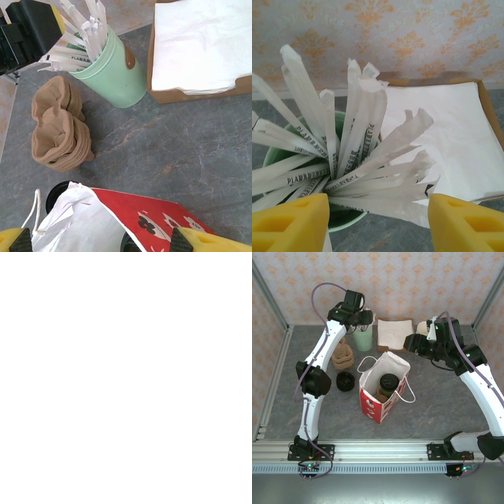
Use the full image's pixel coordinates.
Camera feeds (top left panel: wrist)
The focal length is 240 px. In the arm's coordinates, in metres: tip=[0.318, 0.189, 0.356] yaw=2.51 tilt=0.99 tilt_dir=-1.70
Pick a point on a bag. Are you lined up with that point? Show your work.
Bag: at (152, 218)
Spot straight below the gripper: (238, 238)
Offset right in the picture ≈ -0.048 m
Offset up in the picture ≈ 0.020 m
Picture right, in the arm's axes = (cos(yaw), sin(yaw)) = (cos(2.51), sin(2.51)) = (-0.807, 0.590)
Picture up, in the arm's axes = (-sin(yaw), cos(yaw)) = (-0.590, -0.807)
Move = offset right × picture right + offset up × picture up = -0.048 × (-0.807, 0.590) + 0.020 × (-0.590, -0.807) = (0.027, -0.044) m
New position = tip + move = (0.318, 0.189) + (0.027, -0.044) = (0.345, 0.145) m
Distance to move = √(0.027² + (-0.044)²) = 0.052 m
Lined up (within 0.02 m)? 0.052 ≥ 0.02, so no
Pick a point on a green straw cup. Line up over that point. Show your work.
Green straw cup: at (112, 71)
Spot straight below the gripper: (238, 238)
Offset right in the picture ≈ -0.133 m
Offset up in the picture ≈ 0.280 m
Picture right, in the arm's axes = (cos(yaw), sin(yaw)) = (cos(2.51), sin(2.51)) = (-0.807, 0.590)
Picture up, in the arm's axes = (-sin(yaw), cos(yaw)) = (-0.590, -0.807)
Move = offset right × picture right + offset up × picture up = -0.133 × (-0.807, 0.590) + 0.280 × (-0.590, -0.807) = (-0.058, -0.304) m
New position = tip + move = (0.318, 0.189) + (-0.058, -0.304) = (0.260, -0.115) m
Distance to move = √((-0.058)² + (-0.304)²) = 0.309 m
Lined up before the move (within 0.02 m)? 0.309 ≥ 0.02, so no
